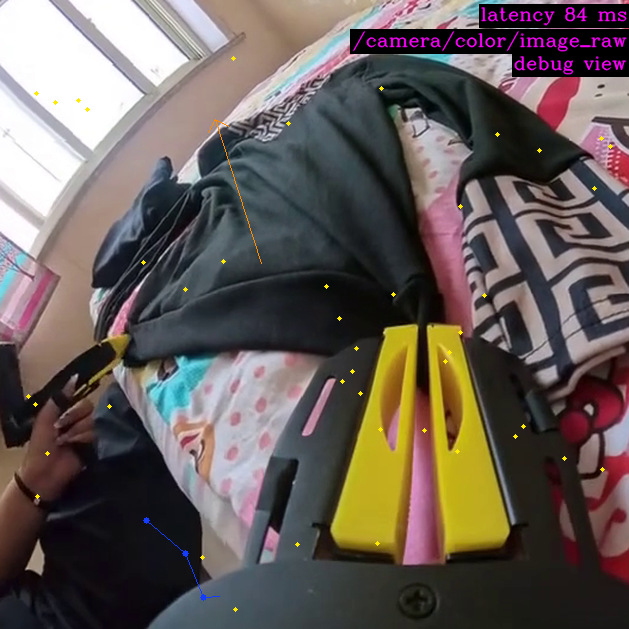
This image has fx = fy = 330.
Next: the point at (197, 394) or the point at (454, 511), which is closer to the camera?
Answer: That's the point at (454, 511).
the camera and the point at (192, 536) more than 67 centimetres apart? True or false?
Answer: False.
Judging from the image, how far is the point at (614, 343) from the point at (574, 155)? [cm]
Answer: They're about 13.4 centimetres apart.
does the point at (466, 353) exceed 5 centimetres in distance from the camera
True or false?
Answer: True.
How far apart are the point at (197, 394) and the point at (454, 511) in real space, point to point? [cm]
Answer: 22.5 centimetres or so.
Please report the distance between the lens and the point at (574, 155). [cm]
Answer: The camera is 14.0 centimetres from the point at (574, 155).
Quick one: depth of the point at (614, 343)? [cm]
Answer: Close to 7.4 centimetres.
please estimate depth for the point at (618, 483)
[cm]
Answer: 5.9 centimetres or so.
